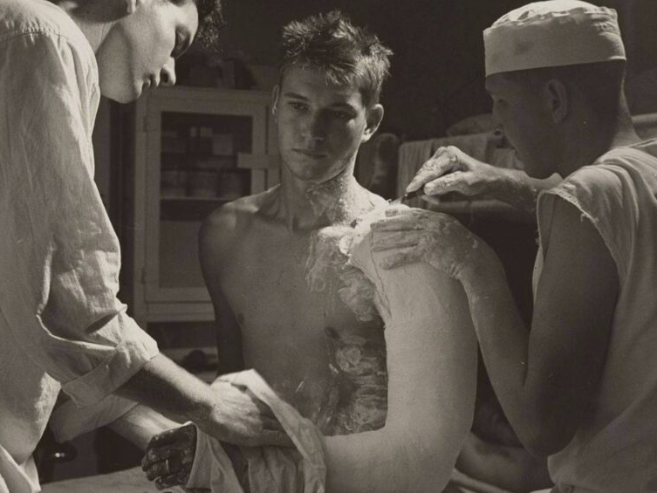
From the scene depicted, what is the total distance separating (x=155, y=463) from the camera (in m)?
1.18

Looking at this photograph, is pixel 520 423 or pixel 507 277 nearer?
pixel 520 423

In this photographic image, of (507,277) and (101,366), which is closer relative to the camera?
(101,366)

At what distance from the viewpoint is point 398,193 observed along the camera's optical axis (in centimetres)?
139

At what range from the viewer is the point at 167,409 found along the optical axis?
1.00m

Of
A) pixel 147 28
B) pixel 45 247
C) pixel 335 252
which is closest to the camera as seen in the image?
pixel 45 247

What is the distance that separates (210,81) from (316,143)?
213 millimetres

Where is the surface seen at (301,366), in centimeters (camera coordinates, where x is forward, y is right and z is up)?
(135, -4, -19)

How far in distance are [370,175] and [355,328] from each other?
0.27 metres

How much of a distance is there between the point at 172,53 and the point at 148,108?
0.48ft

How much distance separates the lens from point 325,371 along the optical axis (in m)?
1.34

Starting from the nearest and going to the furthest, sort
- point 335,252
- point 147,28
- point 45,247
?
point 45,247, point 147,28, point 335,252

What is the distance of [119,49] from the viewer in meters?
1.13

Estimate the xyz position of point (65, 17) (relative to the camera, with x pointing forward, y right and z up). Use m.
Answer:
(0.97, -0.31, 0.27)

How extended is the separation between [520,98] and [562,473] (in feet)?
1.61

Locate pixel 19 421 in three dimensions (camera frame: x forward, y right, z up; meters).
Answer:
(1.03, -0.38, -0.22)

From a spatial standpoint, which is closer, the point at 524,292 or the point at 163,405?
the point at 163,405

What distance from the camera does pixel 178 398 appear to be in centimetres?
100

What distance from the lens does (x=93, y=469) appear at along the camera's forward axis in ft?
4.73

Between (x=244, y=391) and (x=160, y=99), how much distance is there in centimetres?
50

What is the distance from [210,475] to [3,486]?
10.7 inches

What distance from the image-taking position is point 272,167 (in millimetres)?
1376

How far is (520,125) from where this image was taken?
1.09 m
